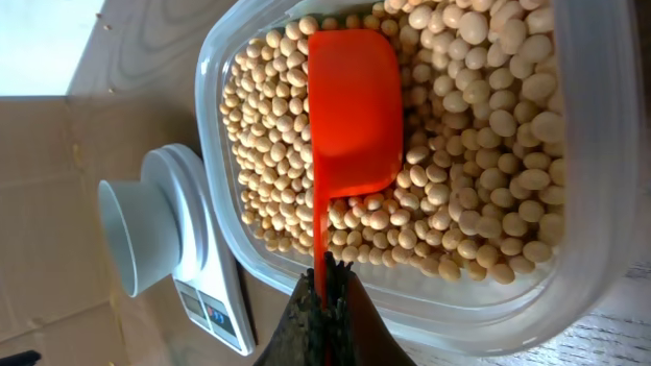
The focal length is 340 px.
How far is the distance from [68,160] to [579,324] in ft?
3.81

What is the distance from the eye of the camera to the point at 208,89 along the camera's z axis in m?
0.16

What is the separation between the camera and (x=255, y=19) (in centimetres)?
12.9

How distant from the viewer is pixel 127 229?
28.8 centimetres

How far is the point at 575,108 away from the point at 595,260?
30 millimetres

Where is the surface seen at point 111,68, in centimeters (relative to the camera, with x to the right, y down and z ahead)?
(-34.6, -18.5, 53.4)

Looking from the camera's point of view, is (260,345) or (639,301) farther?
(260,345)

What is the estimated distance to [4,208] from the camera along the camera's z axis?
33.20 inches

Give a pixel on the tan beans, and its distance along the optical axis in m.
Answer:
(479, 130), 0.099 m

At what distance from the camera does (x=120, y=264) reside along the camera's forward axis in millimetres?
369

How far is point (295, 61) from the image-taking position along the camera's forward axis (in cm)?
13.4

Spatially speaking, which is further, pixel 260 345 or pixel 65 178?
pixel 65 178

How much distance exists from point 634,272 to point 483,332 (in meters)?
0.07

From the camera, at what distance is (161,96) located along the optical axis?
1.312ft

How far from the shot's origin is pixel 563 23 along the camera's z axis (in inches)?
2.55

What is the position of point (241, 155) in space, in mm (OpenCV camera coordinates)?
(-42, -14, 171)

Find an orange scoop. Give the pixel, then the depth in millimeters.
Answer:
[347, 110], 103 millimeters

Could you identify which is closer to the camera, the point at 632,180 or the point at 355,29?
the point at 632,180

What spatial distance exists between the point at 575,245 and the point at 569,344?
0.315ft
